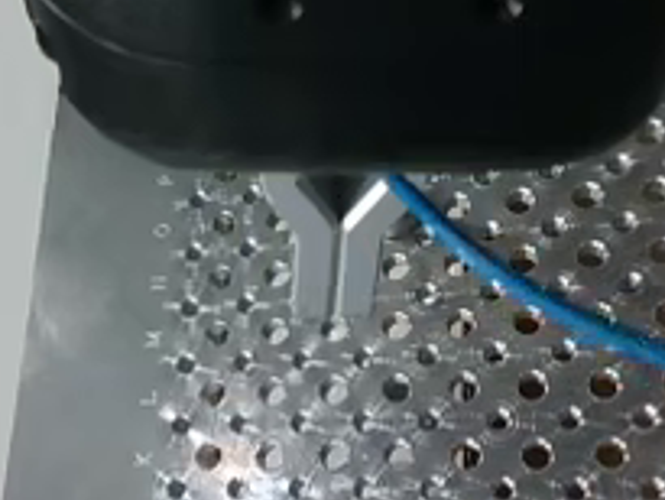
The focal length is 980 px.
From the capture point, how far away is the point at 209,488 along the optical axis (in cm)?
31.1

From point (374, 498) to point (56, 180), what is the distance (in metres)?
0.17

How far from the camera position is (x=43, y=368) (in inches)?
13.34

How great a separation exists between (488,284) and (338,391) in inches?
2.28

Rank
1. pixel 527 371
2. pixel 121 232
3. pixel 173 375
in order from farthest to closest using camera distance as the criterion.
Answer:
pixel 121 232 → pixel 173 375 → pixel 527 371

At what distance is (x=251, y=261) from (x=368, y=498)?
0.289 ft

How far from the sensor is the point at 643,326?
0.981ft

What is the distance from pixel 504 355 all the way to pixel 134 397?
0.12m

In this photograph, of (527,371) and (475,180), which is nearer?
(527,371)

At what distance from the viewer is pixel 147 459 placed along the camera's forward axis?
319mm

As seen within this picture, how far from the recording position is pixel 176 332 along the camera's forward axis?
1.091 ft

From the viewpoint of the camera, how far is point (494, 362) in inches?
12.18

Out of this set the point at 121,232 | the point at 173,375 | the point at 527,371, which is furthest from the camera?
the point at 121,232

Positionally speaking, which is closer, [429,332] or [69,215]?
[429,332]

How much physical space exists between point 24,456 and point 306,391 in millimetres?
100

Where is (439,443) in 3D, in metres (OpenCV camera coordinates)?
(0.032, 0.058, 0.300)

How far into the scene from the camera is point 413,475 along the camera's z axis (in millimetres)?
299

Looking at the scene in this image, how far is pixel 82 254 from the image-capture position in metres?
0.35

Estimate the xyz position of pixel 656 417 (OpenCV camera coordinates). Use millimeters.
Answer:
(92, 48, 290)

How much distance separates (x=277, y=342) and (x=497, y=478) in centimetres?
8.3

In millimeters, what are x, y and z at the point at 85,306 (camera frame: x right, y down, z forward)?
(-87, 20, 344)

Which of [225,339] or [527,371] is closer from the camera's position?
[527,371]

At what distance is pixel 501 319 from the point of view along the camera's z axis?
0.31 metres
